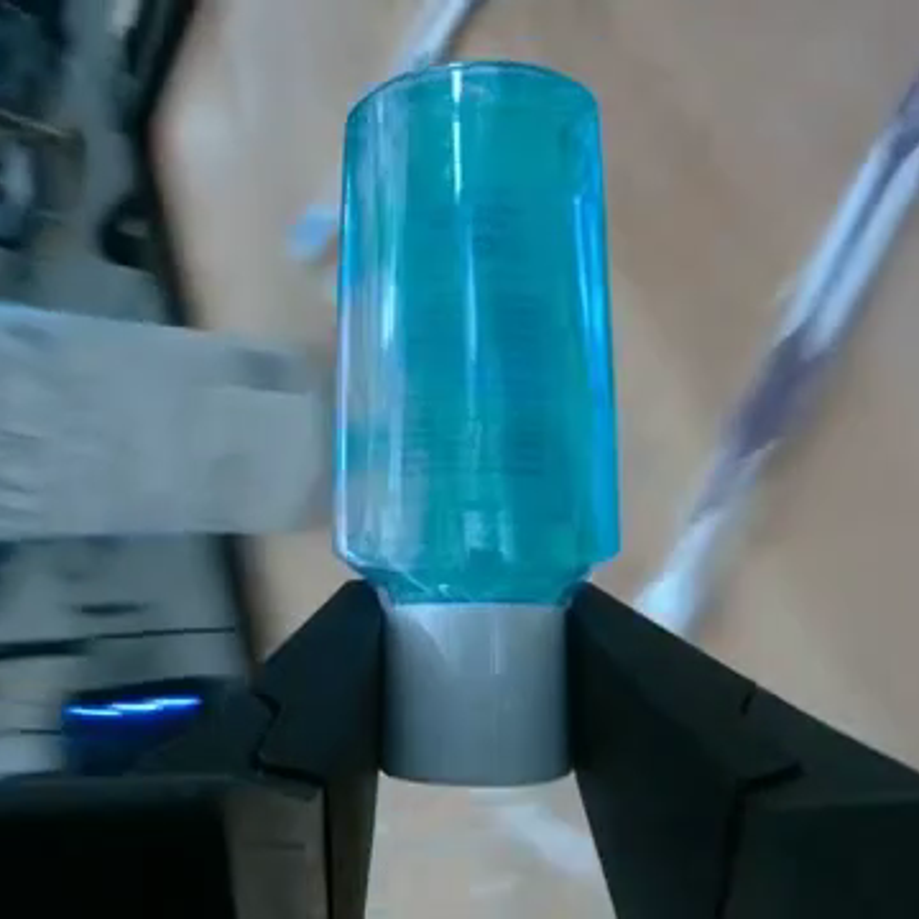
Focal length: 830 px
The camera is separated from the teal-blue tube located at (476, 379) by 9.6 centimeters.
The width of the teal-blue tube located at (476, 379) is 3.4 centimeters.
